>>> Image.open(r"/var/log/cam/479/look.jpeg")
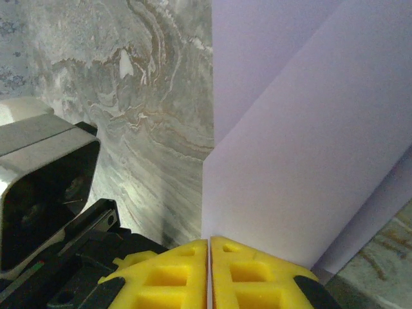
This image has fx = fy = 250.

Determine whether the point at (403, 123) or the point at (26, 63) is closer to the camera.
The point at (403, 123)
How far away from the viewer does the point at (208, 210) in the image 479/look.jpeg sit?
Roughly 9.1 cm
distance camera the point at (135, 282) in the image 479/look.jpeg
Roughly 6.2 cm
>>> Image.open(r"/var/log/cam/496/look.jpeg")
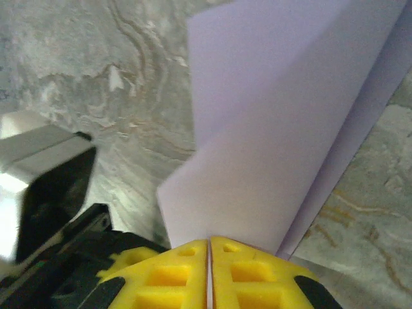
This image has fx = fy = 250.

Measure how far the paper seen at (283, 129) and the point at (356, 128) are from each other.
Roughly 2.2 cm
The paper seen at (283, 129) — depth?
Roughly 8.5 cm
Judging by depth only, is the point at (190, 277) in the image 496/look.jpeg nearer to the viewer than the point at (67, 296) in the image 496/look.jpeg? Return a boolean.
True
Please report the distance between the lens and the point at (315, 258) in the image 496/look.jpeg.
Roughly 8.8 cm
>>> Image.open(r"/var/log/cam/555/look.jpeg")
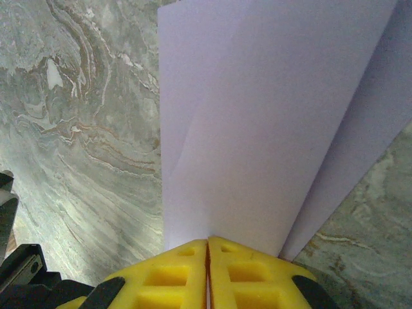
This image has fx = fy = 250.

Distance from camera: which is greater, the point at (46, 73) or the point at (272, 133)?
The point at (46, 73)
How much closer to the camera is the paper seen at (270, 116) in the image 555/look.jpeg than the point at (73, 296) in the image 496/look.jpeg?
3.9 cm
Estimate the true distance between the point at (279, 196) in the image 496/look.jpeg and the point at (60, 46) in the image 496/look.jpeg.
Roughly 27.5 cm
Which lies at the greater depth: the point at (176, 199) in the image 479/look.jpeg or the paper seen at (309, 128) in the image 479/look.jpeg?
The point at (176, 199) in the image 479/look.jpeg
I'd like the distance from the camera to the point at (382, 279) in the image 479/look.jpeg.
Roughly 6.5 cm
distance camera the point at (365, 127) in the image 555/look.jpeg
Roughly 5.6 cm
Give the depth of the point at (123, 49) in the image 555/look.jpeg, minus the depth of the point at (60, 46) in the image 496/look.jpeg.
-15.2 cm
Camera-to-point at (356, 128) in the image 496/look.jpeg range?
Roughly 7.2 cm
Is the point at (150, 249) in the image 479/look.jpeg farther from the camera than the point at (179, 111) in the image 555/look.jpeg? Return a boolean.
True
